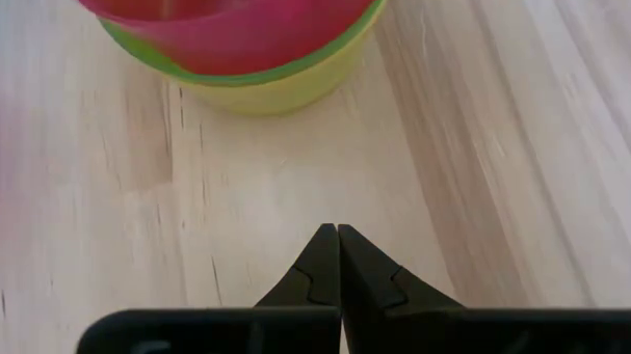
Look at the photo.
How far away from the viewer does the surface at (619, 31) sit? Maybe 16.5 centimetres.
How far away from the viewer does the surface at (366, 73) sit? Maybe 16.5 centimetres.
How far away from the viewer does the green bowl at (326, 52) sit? Maybe 12.2 centimetres.
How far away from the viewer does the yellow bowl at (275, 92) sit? Maybe 13.4 centimetres.
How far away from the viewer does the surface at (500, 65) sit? Maybe 16.2 centimetres.
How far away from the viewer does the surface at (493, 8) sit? Maybe 17.0 centimetres.
